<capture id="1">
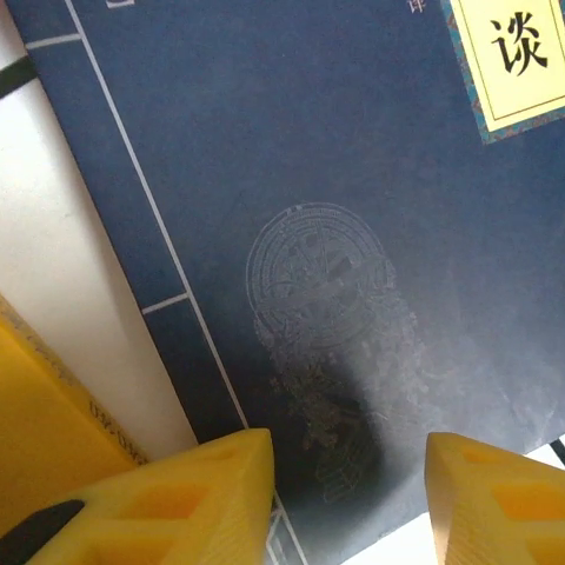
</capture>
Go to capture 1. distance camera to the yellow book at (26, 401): 7.7 cm
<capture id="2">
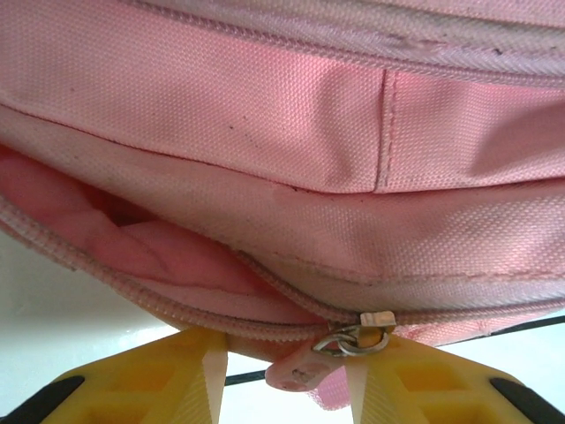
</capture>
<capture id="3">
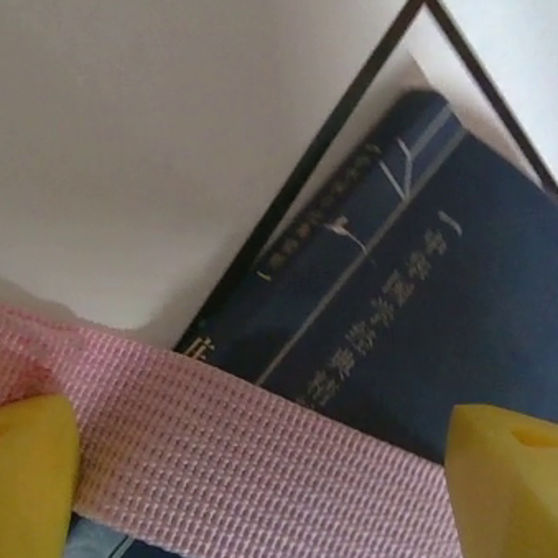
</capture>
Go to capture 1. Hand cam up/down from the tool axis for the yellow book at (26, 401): Up
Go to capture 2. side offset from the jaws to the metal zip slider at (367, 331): 1.7 cm right
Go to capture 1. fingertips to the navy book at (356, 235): 4.6 cm
